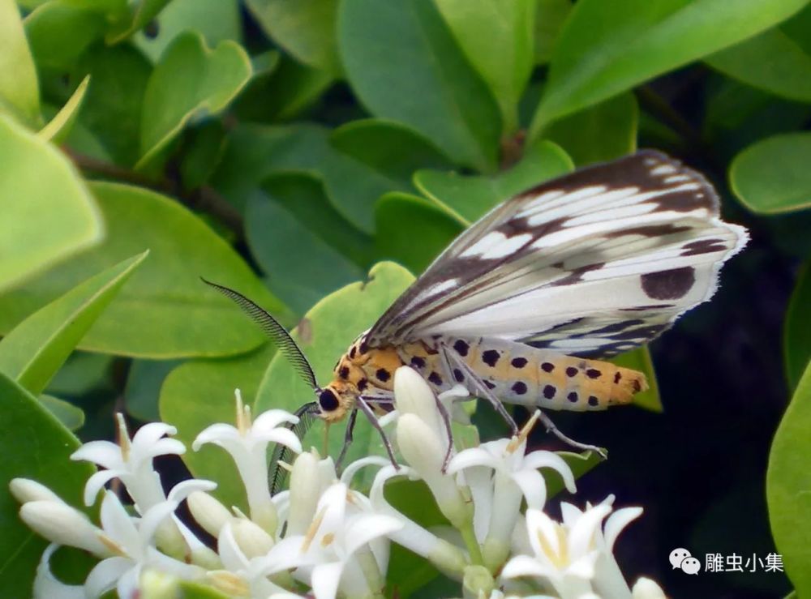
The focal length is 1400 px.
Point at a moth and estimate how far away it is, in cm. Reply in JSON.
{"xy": [540, 296], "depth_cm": 8.6}
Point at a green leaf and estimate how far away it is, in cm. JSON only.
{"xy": [328, 349], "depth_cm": 8.8}
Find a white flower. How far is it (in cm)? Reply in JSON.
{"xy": [506, 486], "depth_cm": 7.4}
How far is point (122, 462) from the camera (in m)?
0.074
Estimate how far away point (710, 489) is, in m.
0.114
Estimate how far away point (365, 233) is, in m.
0.103
